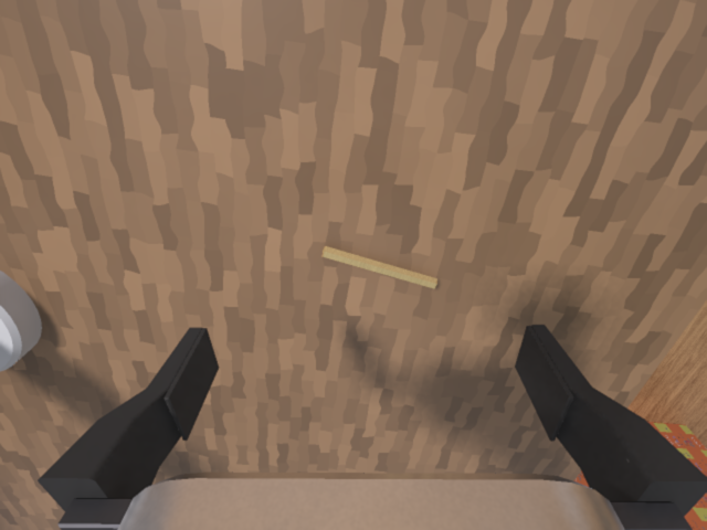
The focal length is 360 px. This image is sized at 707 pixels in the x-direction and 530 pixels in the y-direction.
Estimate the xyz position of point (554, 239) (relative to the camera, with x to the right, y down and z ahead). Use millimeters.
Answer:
(117, -15, 211)

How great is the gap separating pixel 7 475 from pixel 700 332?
5.230 feet

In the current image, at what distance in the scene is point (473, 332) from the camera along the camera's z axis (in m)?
0.246

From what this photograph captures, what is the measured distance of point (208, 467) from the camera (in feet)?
1.077

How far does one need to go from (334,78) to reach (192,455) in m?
0.325

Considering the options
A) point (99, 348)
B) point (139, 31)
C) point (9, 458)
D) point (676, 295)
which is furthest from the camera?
point (9, 458)

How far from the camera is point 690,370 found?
119.1 centimetres

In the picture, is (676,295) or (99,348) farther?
(99,348)

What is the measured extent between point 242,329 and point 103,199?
0.113m

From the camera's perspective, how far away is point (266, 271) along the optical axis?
22.4 cm

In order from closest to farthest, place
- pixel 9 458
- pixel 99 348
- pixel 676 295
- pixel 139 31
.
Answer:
pixel 139 31 → pixel 676 295 → pixel 99 348 → pixel 9 458

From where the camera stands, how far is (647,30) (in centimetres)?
16.0

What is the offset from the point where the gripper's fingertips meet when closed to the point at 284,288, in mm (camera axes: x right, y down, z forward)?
(-48, -14, 102)

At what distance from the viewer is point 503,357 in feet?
0.844

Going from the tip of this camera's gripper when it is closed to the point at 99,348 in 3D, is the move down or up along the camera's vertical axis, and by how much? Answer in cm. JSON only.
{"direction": "down", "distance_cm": 3.0}

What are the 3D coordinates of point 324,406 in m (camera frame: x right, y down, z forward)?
(-0.023, 0.112, 0.285)

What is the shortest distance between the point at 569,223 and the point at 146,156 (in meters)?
0.234

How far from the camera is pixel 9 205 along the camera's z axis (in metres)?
0.204

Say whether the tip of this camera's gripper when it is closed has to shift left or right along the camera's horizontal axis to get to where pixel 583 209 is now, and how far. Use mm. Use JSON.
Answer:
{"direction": "right", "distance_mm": 124}

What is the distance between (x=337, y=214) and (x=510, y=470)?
289 millimetres

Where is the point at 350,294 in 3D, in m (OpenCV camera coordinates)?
(-0.002, 0.019, 0.232)

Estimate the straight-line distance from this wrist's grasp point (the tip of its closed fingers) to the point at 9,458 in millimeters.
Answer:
397

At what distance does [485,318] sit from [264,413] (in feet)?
0.613

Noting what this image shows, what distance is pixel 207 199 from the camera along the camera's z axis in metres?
0.201

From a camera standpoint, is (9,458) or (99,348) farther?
(9,458)

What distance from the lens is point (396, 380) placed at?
270mm

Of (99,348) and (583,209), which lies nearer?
(583,209)
